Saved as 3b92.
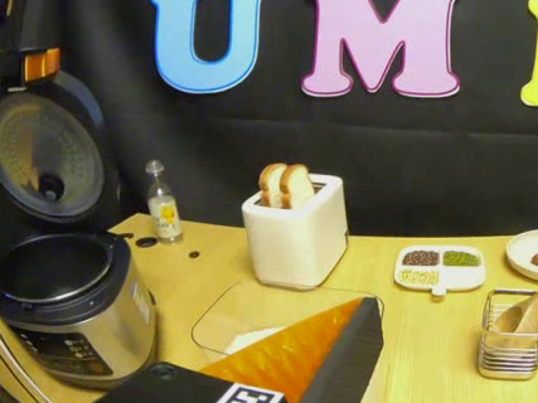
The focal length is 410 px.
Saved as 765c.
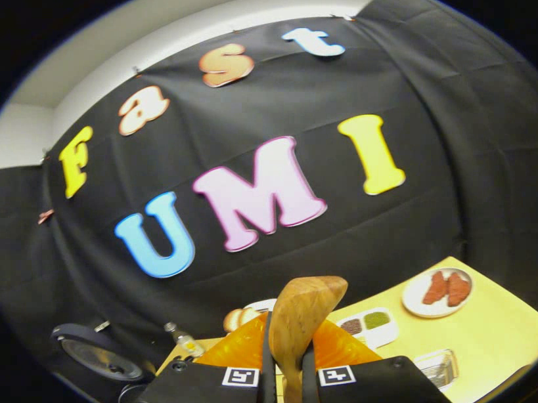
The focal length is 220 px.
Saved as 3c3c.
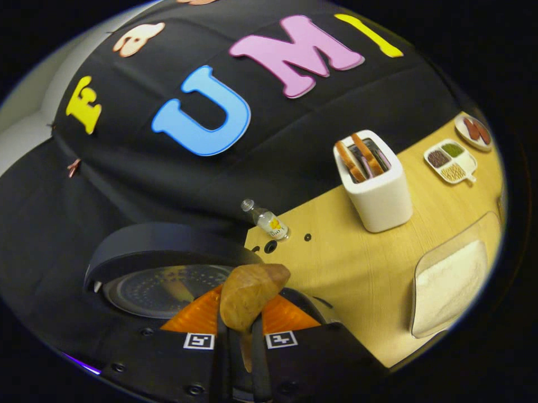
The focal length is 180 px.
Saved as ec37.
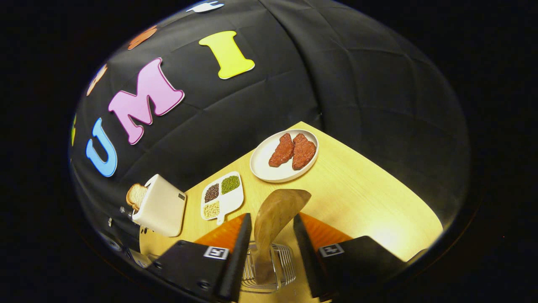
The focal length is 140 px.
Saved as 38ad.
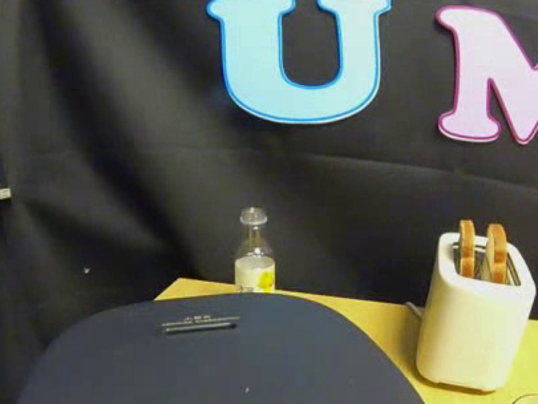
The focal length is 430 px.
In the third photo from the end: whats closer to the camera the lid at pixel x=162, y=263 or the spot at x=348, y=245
the lid at pixel x=162, y=263
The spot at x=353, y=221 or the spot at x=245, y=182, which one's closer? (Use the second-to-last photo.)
the spot at x=353, y=221
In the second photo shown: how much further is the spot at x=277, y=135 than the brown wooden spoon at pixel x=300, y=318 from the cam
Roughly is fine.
583mm
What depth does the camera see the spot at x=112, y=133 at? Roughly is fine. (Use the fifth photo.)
784mm
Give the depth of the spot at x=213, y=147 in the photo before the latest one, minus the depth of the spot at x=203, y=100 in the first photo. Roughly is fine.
-407mm
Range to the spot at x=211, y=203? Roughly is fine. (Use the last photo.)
752mm
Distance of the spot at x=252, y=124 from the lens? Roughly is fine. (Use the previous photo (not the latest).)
593mm
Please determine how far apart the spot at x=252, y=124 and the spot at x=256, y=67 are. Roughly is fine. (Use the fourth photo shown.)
307mm
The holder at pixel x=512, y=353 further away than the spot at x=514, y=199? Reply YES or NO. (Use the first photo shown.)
NO
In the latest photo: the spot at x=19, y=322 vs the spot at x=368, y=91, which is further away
the spot at x=19, y=322
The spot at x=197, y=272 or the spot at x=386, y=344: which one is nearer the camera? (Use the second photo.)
the spot at x=386, y=344
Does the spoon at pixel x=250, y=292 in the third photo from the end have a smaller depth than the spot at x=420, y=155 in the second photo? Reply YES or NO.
YES
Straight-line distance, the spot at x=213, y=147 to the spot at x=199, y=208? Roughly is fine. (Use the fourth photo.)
302mm
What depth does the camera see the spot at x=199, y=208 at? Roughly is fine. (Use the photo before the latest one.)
371mm
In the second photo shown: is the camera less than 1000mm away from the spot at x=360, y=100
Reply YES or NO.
YES
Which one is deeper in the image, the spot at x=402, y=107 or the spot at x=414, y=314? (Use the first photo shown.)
the spot at x=402, y=107
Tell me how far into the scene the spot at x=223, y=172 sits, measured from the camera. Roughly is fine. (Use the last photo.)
738mm
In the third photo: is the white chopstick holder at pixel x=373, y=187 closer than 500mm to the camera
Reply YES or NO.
YES
